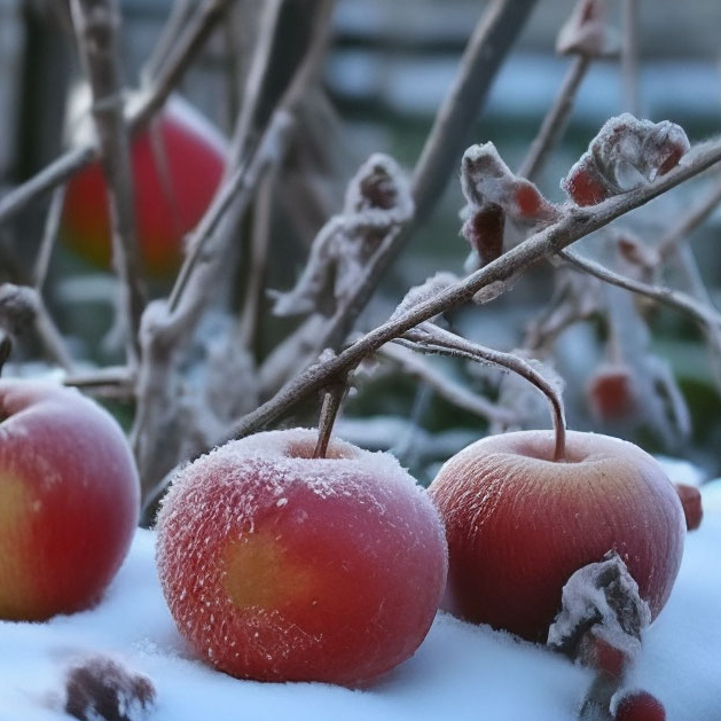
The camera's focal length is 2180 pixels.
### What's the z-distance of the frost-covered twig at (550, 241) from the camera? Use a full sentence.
The distance between the lens and the frost-covered twig at (550, 241) is 21.7 in.

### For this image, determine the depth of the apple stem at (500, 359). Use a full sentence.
The camera is separated from the apple stem at (500, 359) by 22.8 in.

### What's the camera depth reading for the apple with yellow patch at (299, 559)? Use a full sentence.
The depth of the apple with yellow patch at (299, 559) is 22.4 in.

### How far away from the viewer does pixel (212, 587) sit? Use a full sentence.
Along the camera's viewing axis, pixel (212, 587) is 22.6 in out.

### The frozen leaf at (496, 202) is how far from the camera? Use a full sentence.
Seen from the camera, the frozen leaf at (496, 202) lies at a depth of 22.3 in.

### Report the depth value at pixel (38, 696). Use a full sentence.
Seen from the camera, pixel (38, 696) lies at a depth of 21.7 in.

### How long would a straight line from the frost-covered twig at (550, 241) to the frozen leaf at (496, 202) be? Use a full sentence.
From the frost-covered twig at (550, 241) to the frozen leaf at (496, 202) it is 0.9 in.

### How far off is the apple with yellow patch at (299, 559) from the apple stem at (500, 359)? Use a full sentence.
From the apple stem at (500, 359) to the apple with yellow patch at (299, 559) it is 2.9 in.

